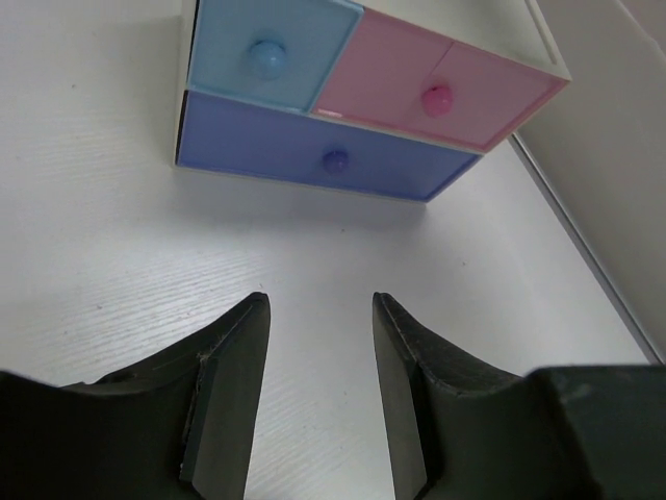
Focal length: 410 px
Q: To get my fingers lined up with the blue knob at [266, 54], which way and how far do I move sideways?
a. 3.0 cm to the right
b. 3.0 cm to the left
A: b. 3.0 cm to the left
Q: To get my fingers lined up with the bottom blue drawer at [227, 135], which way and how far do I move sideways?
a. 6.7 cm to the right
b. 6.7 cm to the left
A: b. 6.7 cm to the left
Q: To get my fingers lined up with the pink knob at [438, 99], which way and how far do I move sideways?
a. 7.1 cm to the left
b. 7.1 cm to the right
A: b. 7.1 cm to the right
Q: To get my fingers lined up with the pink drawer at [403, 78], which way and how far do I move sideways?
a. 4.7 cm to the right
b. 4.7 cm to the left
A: a. 4.7 cm to the right
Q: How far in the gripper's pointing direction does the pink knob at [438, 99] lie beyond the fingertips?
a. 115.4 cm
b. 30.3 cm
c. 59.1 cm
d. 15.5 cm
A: d. 15.5 cm
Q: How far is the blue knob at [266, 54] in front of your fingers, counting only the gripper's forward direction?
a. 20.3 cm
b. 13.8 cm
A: b. 13.8 cm
